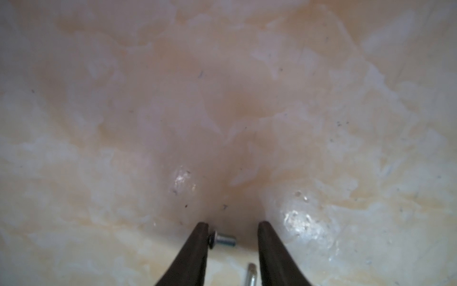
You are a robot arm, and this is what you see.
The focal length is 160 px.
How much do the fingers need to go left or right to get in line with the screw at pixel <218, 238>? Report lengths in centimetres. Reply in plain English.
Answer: 0.8 centimetres to the left, more or less.
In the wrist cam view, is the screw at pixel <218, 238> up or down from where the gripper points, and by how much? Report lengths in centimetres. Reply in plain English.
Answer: 0.8 centimetres down relative to the gripper axis.
